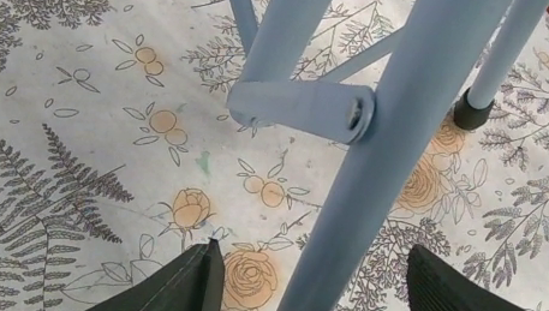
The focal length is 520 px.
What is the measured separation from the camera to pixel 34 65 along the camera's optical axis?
0.240 m

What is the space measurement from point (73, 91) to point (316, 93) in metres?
0.155

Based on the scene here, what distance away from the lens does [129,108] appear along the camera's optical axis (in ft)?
0.800

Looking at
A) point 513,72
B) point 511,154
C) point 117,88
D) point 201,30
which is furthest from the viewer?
point 513,72

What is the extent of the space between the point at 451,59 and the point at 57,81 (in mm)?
197

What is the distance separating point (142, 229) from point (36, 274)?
42mm

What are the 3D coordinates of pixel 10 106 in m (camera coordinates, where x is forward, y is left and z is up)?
(0.228, 0.111, 0.020)

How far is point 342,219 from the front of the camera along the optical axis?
0.112m

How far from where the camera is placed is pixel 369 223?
11.1 centimetres

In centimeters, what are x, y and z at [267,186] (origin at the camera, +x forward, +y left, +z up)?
(24.6, 0.3, -1.5)

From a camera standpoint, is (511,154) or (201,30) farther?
(511,154)

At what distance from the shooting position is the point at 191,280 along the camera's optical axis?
0.115m

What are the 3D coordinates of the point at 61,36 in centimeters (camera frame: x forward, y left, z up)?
(25.0, 9.7, 5.4)

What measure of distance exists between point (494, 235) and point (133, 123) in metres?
0.195

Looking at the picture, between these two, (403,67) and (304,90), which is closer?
(403,67)

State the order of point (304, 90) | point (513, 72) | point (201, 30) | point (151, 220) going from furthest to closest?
1. point (513, 72)
2. point (201, 30)
3. point (151, 220)
4. point (304, 90)

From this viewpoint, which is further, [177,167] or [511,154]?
[511,154]

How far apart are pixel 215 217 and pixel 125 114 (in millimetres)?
63

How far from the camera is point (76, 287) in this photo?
0.203 meters

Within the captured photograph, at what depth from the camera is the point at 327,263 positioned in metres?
0.118

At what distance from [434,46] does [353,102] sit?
21 mm

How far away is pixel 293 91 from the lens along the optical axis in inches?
5.29

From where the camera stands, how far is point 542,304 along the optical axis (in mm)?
260
